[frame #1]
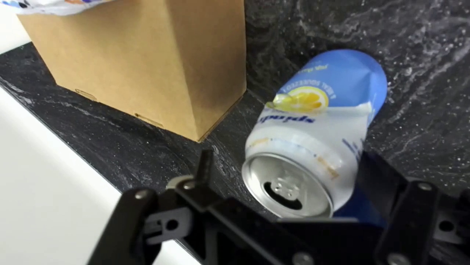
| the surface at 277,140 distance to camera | 141 millimetres |
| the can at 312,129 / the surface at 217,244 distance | 75 millimetres |
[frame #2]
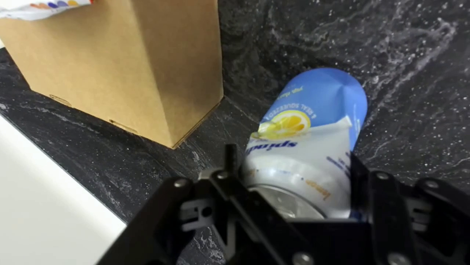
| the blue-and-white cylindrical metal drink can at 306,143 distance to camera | 140 millimetres |
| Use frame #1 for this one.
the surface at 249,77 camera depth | 269 millimetres |
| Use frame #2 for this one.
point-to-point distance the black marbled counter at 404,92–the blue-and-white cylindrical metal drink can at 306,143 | 99 millimetres |
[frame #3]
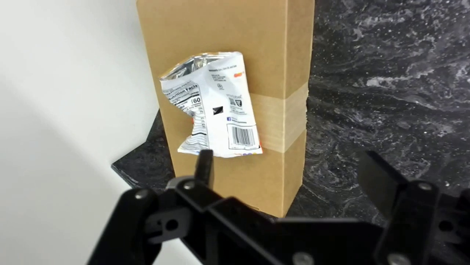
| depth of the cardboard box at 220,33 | 315 millimetres |
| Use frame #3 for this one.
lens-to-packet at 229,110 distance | 340 millimetres |
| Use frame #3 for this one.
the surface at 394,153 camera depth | 360 millimetres |
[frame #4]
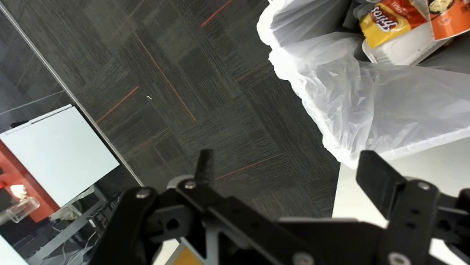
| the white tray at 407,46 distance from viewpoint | 727 millimetres |
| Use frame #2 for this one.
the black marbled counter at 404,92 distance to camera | 188 millimetres |
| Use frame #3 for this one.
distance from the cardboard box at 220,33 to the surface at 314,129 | 197 millimetres |
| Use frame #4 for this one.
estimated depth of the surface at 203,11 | 1354 millimetres |
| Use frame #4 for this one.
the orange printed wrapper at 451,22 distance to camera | 634 millimetres |
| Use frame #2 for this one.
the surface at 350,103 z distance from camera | 170 millimetres |
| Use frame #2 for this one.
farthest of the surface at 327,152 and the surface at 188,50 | The surface at 188,50 |
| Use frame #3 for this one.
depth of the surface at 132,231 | 87 millimetres |
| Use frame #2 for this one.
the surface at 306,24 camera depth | 193 millimetres |
